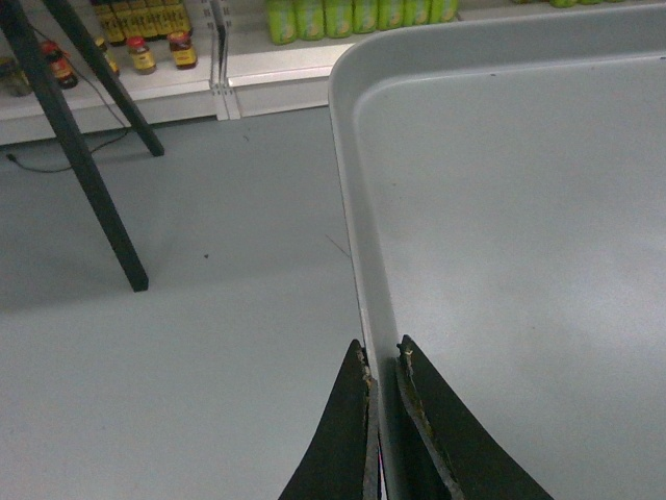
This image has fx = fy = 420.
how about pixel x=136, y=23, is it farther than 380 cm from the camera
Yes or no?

no

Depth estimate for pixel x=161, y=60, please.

147.3 cm

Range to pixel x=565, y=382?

10.1 cm

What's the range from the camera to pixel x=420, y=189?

13.4 cm

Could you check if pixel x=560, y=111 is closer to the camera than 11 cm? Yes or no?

no

